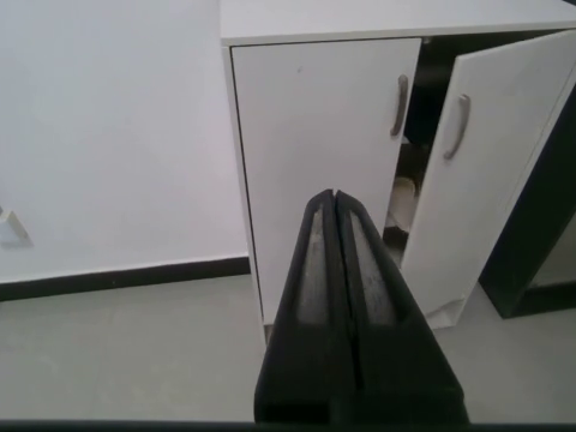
Seen from the camera, the pale slipper at pixel column 403, row 198 lies further off than pixel column 367, row 19 by about 31.8 cm.
As the crow flies, pixel column 559, row 351 to the pale slipper at pixel column 403, row 198 is 64.3 cm.
Of the two, pixel column 400, row 52 and pixel column 25, row 381, the farther is pixel column 25, row 381.
In this image, the depth of pixel column 99, row 383 is roughly 95.7 cm.
Seen from the camera, pixel column 559, row 351 lies at a depth of 100.5 cm.
